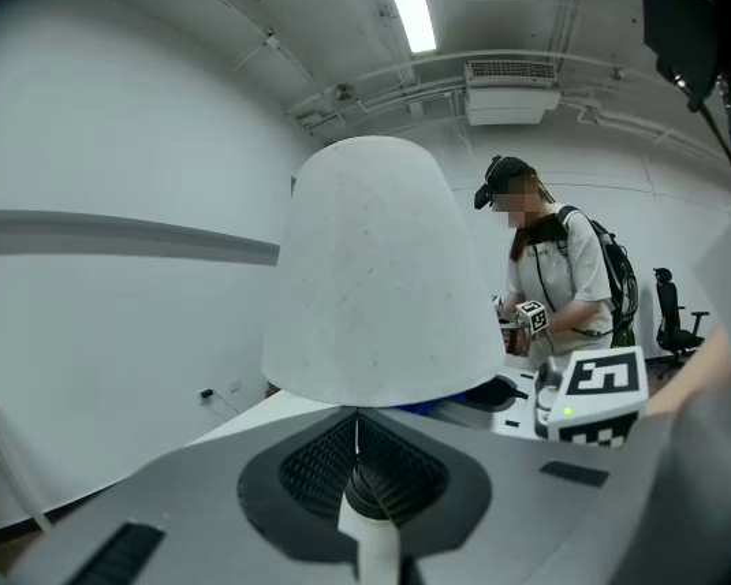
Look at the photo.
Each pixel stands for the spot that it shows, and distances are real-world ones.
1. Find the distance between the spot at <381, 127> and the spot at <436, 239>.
10 feet
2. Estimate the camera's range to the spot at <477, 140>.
6 feet
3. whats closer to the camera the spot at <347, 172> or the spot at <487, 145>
The spot at <347, 172>
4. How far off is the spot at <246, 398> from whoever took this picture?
5 feet
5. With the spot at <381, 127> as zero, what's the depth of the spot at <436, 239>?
-7 feet
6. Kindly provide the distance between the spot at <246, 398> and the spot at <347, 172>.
6 feet
